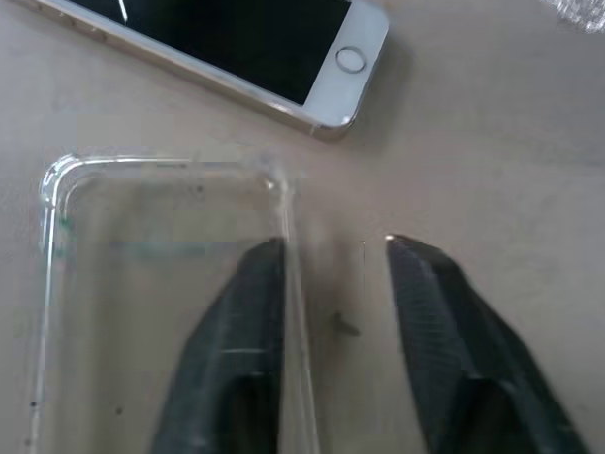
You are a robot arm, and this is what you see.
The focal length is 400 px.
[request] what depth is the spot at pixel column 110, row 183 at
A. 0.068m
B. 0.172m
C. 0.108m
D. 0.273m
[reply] C. 0.108m
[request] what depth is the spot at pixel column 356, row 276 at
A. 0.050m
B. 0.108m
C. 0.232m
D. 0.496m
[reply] B. 0.108m
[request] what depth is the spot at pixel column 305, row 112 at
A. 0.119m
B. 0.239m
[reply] A. 0.119m
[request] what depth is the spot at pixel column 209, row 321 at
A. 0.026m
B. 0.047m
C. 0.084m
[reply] C. 0.084m
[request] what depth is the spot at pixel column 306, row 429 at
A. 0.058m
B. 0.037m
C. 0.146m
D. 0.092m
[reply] D. 0.092m
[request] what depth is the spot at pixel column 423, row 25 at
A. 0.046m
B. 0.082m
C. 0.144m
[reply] C. 0.144m
